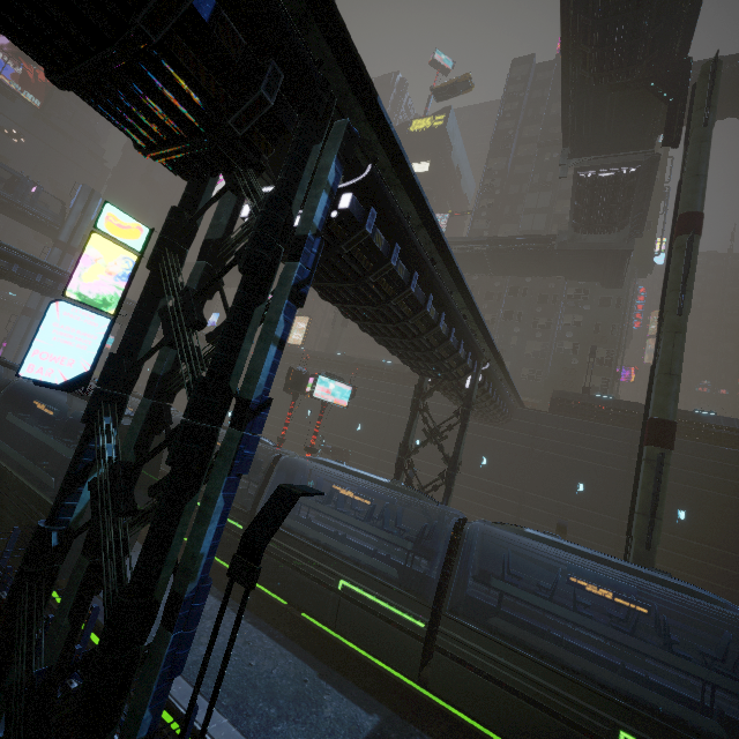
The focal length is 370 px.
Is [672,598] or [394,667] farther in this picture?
[672,598]

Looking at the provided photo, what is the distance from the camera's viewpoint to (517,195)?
1845 inches

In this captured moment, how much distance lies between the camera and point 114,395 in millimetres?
6547

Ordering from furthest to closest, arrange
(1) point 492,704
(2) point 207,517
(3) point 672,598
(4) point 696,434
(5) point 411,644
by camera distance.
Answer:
(4) point 696,434 → (3) point 672,598 → (5) point 411,644 → (1) point 492,704 → (2) point 207,517

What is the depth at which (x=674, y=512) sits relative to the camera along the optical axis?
23.1 meters

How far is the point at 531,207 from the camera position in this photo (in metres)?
44.1

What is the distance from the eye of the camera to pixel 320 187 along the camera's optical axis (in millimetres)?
6664

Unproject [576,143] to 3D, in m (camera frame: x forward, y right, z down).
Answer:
(25.09, 14.08, -15.33)

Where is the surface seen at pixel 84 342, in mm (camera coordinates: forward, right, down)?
(6258, -4820, -460)

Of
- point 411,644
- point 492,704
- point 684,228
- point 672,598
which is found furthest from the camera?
point 672,598

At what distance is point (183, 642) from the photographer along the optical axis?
547 centimetres

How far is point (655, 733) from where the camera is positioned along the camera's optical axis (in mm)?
8641

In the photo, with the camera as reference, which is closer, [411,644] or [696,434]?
[411,644]

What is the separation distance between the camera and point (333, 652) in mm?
13180

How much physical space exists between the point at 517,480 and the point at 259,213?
90.0 feet

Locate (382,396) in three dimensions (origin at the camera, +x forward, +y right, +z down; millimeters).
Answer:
(34469, 1239, 2531)

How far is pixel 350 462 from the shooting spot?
3403cm

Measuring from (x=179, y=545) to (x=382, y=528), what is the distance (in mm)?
9418

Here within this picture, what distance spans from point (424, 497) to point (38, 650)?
10.7 metres

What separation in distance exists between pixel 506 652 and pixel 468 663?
1.17 metres

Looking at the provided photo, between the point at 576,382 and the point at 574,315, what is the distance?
719 cm

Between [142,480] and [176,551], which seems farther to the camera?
[142,480]

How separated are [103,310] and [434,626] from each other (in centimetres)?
1297
